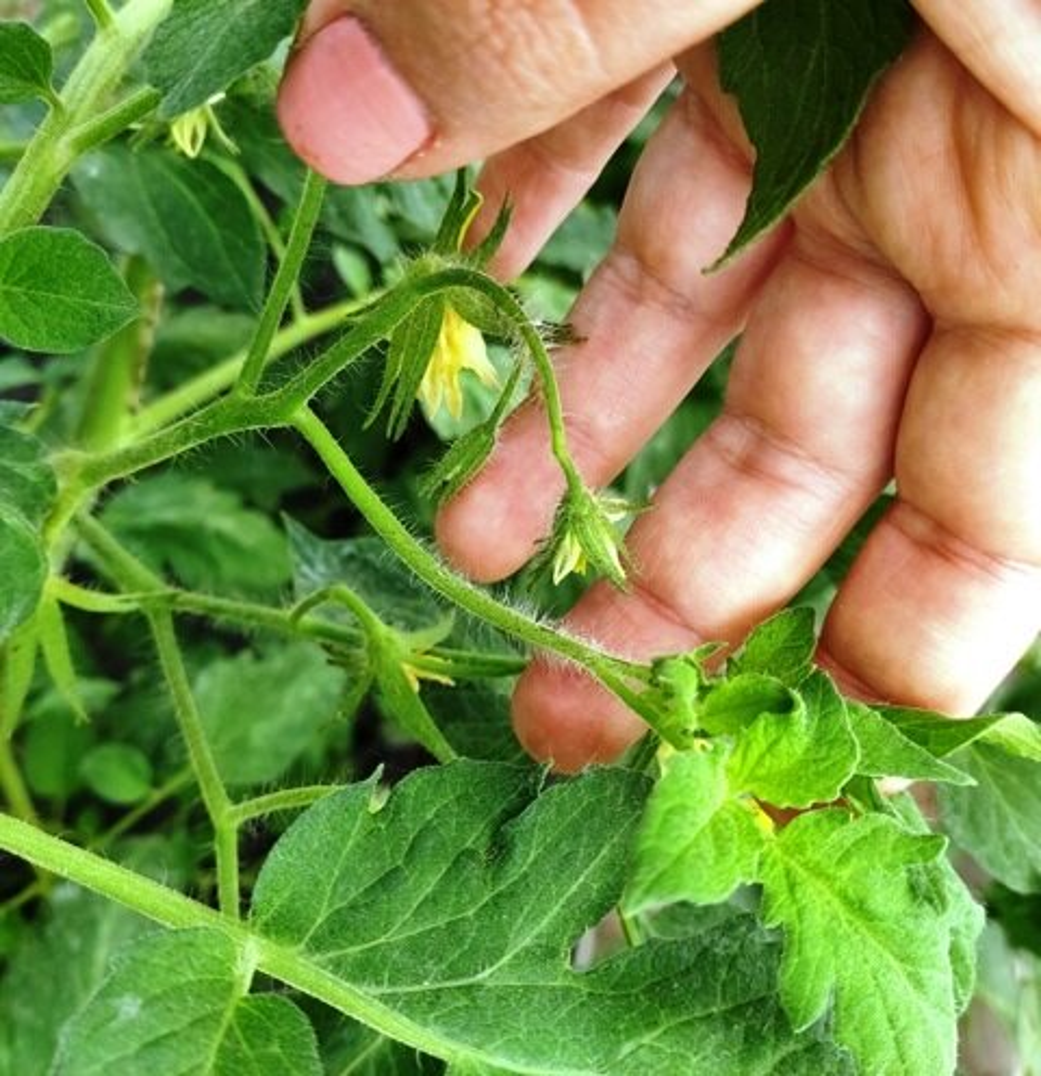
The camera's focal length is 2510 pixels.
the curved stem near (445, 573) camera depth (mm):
288
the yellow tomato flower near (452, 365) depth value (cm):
30.6
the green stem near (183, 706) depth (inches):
12.8
